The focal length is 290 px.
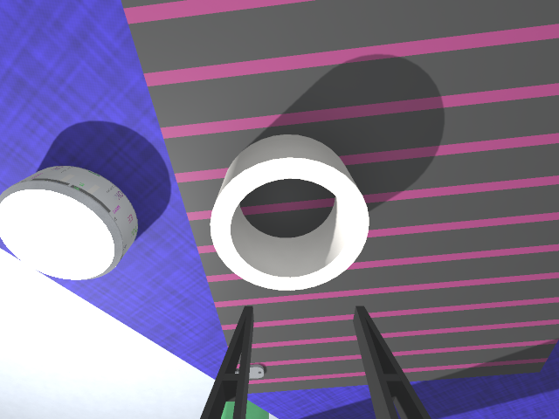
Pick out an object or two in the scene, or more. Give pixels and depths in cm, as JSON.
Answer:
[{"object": "can", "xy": [67, 223], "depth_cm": 19.6}, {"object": "key", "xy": [255, 371], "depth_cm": 33.6}]

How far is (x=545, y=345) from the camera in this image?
32.4 cm

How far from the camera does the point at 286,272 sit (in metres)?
0.209

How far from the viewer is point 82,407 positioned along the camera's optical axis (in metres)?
1.765

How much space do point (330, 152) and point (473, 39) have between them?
0.352 ft

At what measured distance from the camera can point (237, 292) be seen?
277 millimetres

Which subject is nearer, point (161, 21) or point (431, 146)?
point (161, 21)

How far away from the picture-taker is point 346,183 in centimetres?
16.9

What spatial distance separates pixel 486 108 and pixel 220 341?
31.8 cm

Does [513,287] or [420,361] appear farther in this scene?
[420,361]

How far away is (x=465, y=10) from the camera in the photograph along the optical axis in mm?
168

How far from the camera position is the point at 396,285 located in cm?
27.6

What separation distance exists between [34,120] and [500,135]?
1.063ft

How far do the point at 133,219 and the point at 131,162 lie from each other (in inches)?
1.74

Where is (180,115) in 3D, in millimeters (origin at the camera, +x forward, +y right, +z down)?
(195, -67, -63)

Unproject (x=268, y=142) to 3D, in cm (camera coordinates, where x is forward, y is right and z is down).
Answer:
(19.2, -0.7, -4.4)

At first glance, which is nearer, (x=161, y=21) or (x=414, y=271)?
(x=161, y=21)

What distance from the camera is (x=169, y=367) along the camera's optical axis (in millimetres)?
1577
